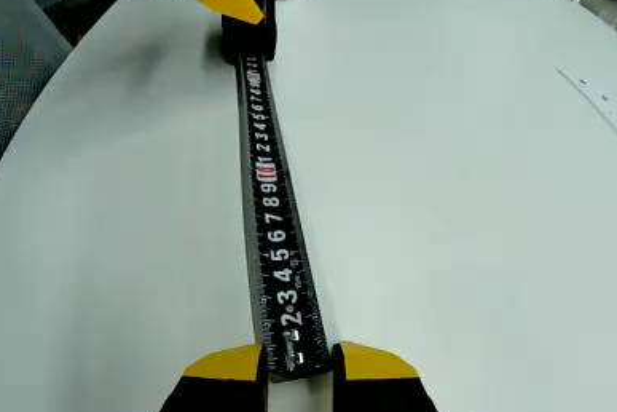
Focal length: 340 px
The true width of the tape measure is 1.0 in.
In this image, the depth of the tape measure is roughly 4.8 in.
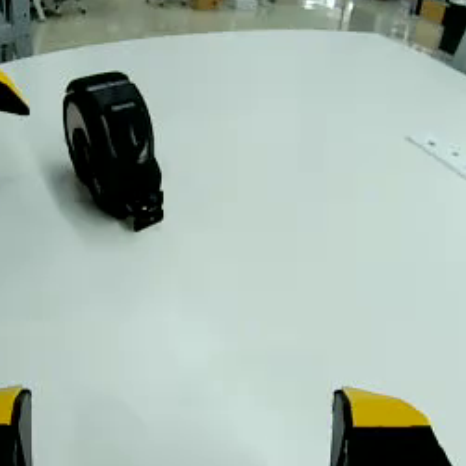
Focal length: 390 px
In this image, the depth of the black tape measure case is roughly 9.6 in.
